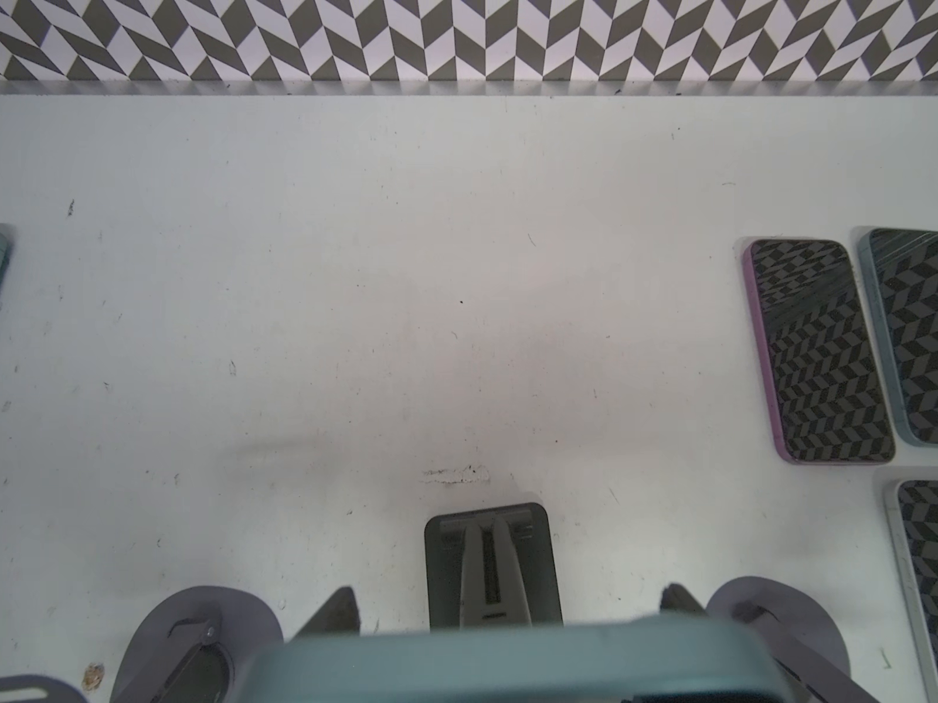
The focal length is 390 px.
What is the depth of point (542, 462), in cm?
24.1
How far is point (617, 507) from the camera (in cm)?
23.5
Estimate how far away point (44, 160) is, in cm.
29.2
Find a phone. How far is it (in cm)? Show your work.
Pixel: (829, 418)
Endpoints: (797, 240), (838, 462)
Apparent size = √((838 - 797)² + (462 - 240)²) = 226 px
Real size ≈ 14.6 cm
Depth = focal length × real size / apparent size = 390 × 14.6 / 226 = 25.2 cm
